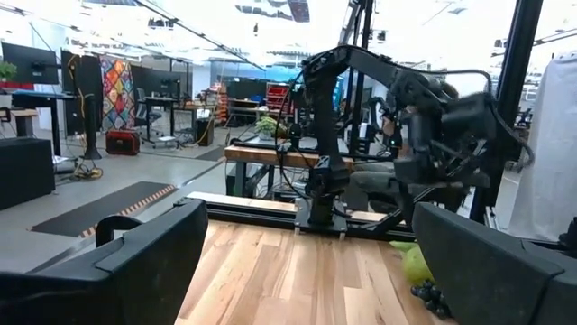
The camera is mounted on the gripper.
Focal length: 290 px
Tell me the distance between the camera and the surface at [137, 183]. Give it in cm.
around 348 cm

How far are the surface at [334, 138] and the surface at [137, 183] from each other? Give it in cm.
around 340 cm

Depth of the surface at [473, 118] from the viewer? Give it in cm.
around 47 cm

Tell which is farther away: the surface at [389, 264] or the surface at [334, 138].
the surface at [334, 138]

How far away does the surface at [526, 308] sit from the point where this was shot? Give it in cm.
around 6 cm

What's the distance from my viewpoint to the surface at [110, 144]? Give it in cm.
around 478 cm

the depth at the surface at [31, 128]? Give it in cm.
around 318 cm

